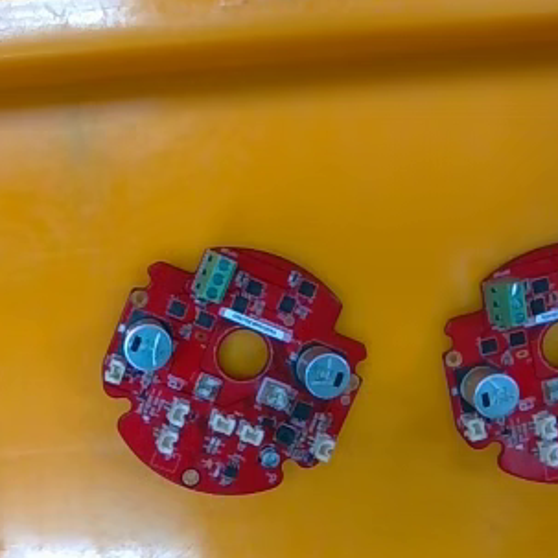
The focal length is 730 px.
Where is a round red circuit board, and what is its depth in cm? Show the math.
Pixel: (168, 343)
Edge pixels: (118, 326), (346, 417)
Size in the image = √((346 - 118)² + (417 - 326)²) = 245 px
Physical size ≈ 9.1 cm
Depth = focal length · physical size / size in the image = 730 · 9.1 / 245 = 27.1 cm
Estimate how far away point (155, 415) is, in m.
0.26
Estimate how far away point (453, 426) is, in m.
0.28
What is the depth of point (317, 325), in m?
0.26
